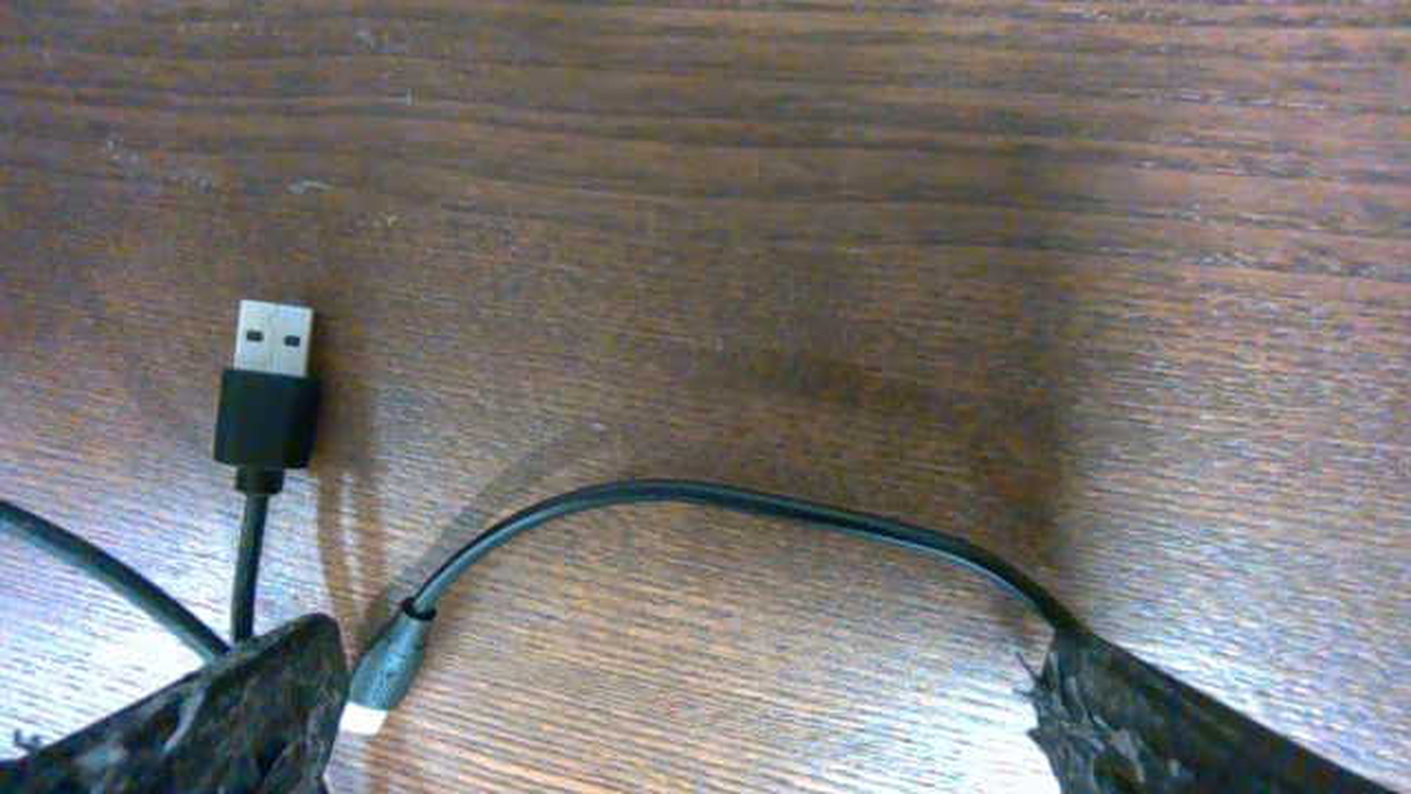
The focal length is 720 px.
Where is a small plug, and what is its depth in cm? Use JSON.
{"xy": [389, 664], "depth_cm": 12.8}
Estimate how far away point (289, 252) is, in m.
0.13
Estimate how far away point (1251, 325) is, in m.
0.10
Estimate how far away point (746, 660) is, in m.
0.12
